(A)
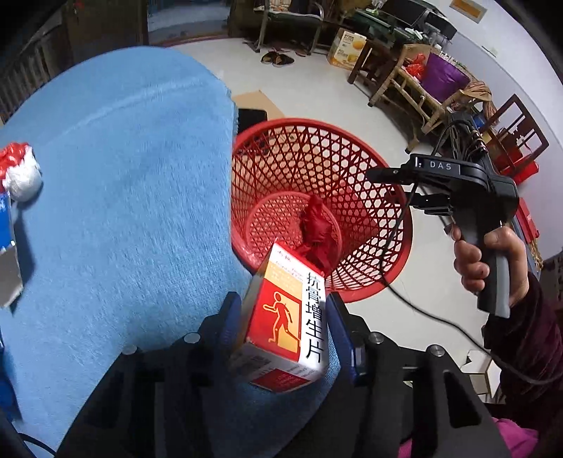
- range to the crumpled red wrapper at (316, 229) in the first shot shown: 0.28 meters
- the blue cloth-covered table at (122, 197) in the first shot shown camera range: 0.12 meters
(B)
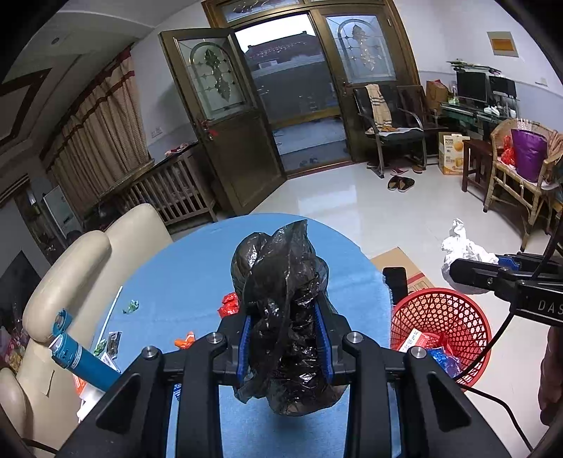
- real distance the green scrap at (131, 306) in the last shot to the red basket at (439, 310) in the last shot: 0.87 meters
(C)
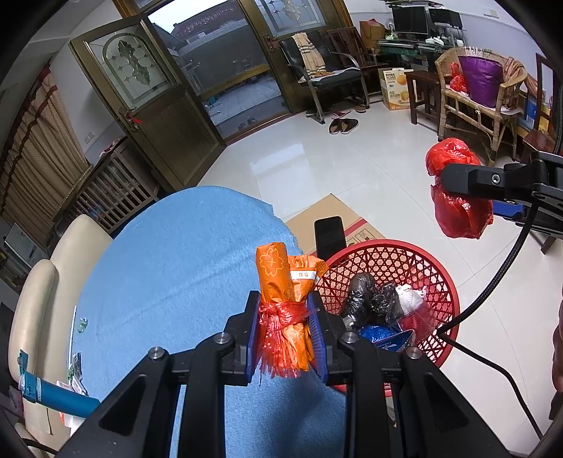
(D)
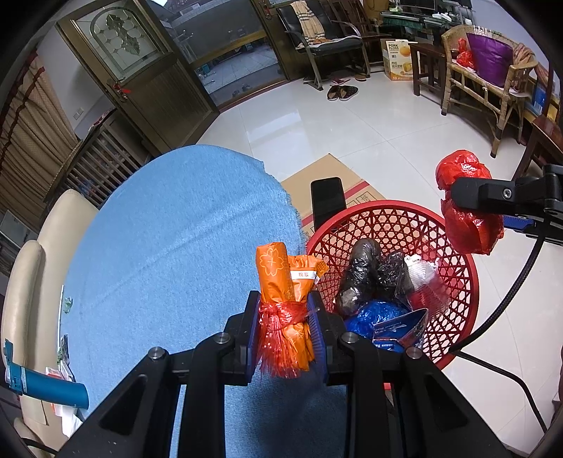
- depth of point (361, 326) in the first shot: 0.08 meters
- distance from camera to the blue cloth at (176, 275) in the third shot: 0.42 meters
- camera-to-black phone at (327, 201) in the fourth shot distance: 0.48 meters
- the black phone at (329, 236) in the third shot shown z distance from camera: 0.55 meters
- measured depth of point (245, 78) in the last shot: 2.08 meters
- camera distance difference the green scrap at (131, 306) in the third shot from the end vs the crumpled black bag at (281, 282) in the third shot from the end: 0.47 meters
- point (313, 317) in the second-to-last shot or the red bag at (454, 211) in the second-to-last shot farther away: the red bag at (454, 211) in the second-to-last shot
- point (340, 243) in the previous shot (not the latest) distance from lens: 0.52 meters
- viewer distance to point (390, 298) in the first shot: 0.86 meters
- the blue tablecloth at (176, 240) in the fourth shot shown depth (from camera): 0.34 meters
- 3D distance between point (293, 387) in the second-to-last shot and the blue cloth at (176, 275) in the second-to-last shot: 0.33 meters
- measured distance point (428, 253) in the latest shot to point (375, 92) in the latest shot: 1.84 meters
